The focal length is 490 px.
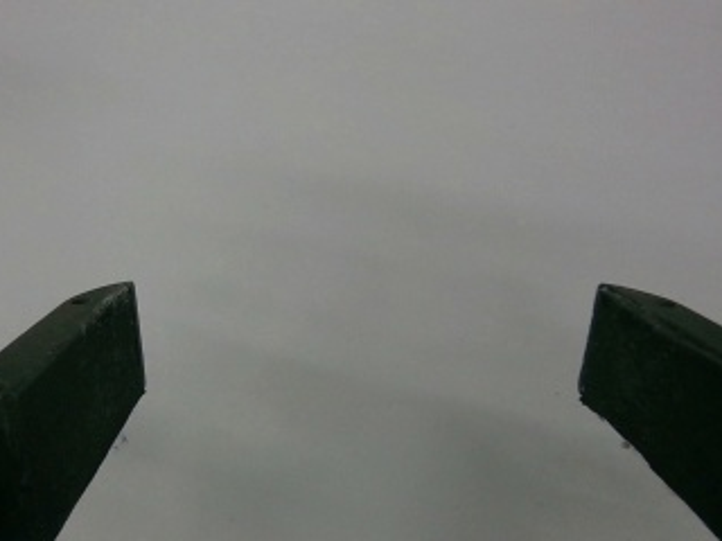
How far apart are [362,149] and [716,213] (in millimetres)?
119

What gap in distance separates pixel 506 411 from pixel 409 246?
55mm

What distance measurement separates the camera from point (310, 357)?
0.131 metres

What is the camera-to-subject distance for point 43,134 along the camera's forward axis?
173mm

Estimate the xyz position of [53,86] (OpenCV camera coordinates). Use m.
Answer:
(-0.125, -0.075, 0.188)

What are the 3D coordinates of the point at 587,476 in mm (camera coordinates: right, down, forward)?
(53, 49, 120)

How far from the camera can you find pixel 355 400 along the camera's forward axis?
126 millimetres

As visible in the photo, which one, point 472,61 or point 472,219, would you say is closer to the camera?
point 472,219

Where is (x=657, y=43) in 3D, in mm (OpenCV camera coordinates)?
(130, -100, 226)

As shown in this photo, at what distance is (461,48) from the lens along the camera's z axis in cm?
21.7

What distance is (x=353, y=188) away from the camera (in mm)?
167

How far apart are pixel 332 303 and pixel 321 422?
35 mm

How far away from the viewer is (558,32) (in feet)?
0.749

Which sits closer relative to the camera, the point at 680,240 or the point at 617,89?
the point at 680,240

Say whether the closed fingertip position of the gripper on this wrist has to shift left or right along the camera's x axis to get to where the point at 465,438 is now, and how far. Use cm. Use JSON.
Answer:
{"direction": "right", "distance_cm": 2.7}

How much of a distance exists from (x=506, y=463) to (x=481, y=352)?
2.9 cm

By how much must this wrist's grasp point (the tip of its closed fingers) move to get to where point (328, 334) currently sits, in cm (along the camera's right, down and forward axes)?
(-0.8, 1.1, 2.3)

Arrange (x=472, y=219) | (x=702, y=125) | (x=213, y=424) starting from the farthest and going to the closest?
(x=702, y=125), (x=472, y=219), (x=213, y=424)

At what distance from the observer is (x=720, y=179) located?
18.0 cm

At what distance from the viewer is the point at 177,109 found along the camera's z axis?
0.184 metres

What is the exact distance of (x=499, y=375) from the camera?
0.133 m

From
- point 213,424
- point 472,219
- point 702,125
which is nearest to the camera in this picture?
point 213,424

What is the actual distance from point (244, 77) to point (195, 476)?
0.154 metres

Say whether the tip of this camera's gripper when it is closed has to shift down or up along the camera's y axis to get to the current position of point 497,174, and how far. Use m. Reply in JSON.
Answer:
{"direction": "up", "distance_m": 0.040}

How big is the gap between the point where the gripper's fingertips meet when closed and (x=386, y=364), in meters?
0.028

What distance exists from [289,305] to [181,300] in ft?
0.103
